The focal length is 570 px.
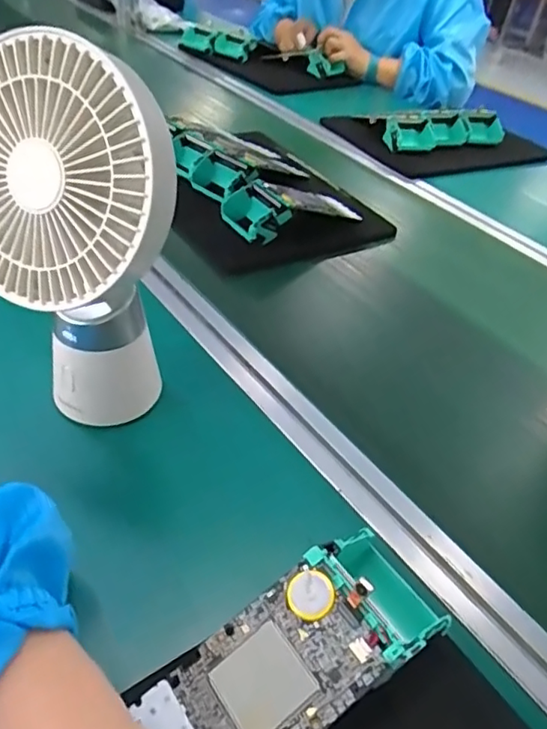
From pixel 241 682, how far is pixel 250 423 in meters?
0.251

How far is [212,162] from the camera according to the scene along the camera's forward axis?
2.372 feet

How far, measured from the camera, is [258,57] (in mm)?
1174

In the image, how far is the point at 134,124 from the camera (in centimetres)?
27.9

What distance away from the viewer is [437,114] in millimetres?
913

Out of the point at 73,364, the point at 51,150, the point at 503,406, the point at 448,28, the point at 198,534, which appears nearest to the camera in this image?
the point at 51,150

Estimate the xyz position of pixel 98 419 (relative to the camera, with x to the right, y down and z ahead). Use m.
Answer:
(-0.132, 0.041, 0.431)

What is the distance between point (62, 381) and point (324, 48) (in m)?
1.002

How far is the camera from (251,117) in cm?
121.8

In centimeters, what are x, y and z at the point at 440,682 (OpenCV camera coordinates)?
(8.9, 16.9, 30.4)

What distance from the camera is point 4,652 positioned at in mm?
233

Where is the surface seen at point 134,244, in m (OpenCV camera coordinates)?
(-0.072, -0.063, 0.298)

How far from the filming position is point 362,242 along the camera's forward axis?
0.702 meters

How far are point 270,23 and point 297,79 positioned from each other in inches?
11.88

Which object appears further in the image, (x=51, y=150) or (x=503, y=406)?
(x=503, y=406)

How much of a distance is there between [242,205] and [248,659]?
0.509m

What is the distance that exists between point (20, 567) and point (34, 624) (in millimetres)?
35

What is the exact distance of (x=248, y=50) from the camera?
1.165m

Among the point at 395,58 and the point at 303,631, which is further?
the point at 395,58

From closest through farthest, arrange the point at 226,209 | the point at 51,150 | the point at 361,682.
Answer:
the point at 361,682 < the point at 51,150 < the point at 226,209

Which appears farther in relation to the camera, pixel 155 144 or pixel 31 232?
pixel 31 232

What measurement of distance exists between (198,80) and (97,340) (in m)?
1.000

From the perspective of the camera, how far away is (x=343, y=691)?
27.2 cm
